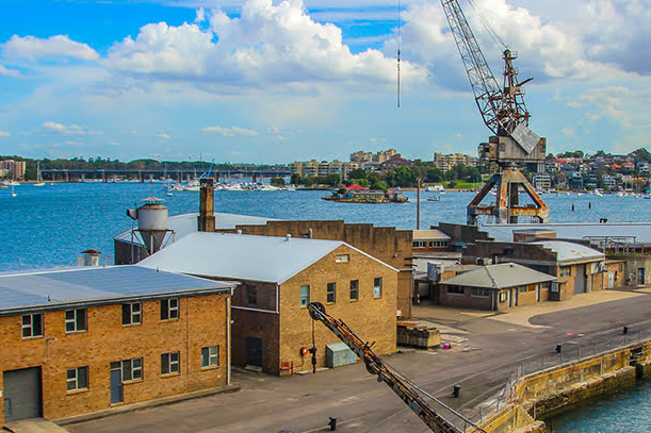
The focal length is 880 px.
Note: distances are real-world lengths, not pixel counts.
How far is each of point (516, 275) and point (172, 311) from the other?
33.4 metres

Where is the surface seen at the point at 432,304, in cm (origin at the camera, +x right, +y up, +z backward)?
(751, -625, -6134)

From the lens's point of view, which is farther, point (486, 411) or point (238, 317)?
point (238, 317)

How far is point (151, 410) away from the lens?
33.4m

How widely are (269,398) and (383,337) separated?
10848 millimetres

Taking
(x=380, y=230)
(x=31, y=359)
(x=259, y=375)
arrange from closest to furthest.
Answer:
(x=31, y=359) → (x=259, y=375) → (x=380, y=230)

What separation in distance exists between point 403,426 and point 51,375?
499 inches

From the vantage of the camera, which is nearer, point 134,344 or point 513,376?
point 134,344

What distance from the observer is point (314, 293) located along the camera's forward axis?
40.9 meters

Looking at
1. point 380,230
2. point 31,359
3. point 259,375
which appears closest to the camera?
point 31,359

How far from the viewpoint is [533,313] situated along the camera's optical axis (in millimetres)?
59184

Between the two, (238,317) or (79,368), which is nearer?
(79,368)

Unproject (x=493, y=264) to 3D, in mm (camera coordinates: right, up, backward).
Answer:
(12683, -3636, -65526)

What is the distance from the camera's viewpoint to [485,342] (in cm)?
4830

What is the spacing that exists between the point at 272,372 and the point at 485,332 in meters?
16.7

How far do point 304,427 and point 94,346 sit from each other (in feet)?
27.6

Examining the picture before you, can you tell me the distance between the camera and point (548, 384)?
41.4 metres

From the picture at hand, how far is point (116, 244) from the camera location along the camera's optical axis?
211ft

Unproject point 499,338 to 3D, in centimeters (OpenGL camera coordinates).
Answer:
(992, -701, -4940)

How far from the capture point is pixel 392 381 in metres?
23.9

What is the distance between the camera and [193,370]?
35.9 m

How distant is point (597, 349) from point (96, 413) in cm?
2821

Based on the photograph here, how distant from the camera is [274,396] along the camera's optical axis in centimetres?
3555
